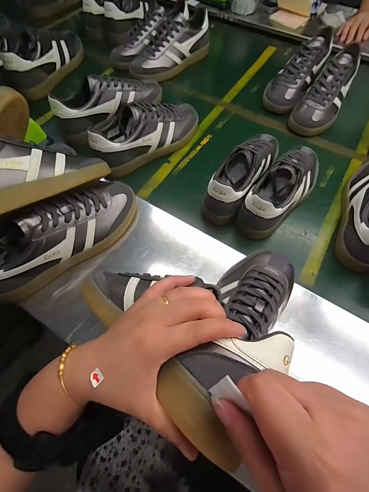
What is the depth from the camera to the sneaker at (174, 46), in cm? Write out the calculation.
Opposite edges: (204, 7), (139, 78)
Actual size across the view ≈ 26.6 cm
Size in pixels = √((204 - 139)² + (78 - 7)²) = 96 px
Focal length ≈ 250 px
Distance = focal length · actual size / size in pixels = 250 · 26.6 / 96 = 69.3 cm
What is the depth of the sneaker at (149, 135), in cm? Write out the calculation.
Opposite edges: (94, 155), (193, 107)
Actual size across the view ≈ 23.4 cm
Size in pixels = √((193 - 94)² + (155 - 107)²) = 110 px
Distance = focal length · actual size / size in pixels = 250 · 23.4 / 110 = 53.2 cm
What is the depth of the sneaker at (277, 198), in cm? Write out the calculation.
Opposite edges: (315, 153), (240, 232)
Actual size across the view ≈ 20.6 cm
Size in pixels = √((315 - 240)² + (232 - 153)²) = 109 px
Distance = focal length · actual size / size in pixels = 250 · 20.6 / 109 = 47.2 cm
